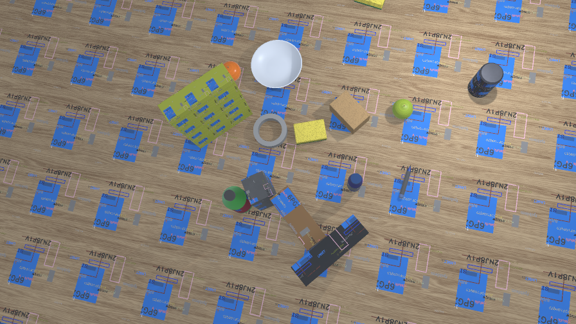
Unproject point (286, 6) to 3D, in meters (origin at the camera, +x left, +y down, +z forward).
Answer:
(0.005, -0.528, 1.514)

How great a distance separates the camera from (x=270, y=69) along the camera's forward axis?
1.469 meters

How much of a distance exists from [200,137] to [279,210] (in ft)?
1.218

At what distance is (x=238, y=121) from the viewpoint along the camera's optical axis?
143.5 centimetres

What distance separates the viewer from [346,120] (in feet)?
4.446

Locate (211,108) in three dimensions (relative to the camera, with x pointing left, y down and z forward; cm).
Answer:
(21.0, -14.8, 123.3)

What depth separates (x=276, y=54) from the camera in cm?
147.7

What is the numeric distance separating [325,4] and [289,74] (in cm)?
27.6

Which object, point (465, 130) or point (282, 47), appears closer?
point (465, 130)

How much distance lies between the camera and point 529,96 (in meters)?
1.374

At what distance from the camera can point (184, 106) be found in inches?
45.46

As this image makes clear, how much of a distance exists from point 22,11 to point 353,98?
1.232m

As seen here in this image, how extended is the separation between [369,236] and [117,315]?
31.59 inches

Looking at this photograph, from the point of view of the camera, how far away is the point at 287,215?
1165mm

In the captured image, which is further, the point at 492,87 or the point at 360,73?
the point at 360,73

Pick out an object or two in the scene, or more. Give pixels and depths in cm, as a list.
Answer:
- can [485, 80]: 127.3 cm
- bottle [236, 199]: 123.6 cm
- marker [405, 182]: 134.4 cm

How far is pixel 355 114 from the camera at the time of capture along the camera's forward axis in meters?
1.357

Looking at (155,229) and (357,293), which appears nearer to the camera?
(357,293)
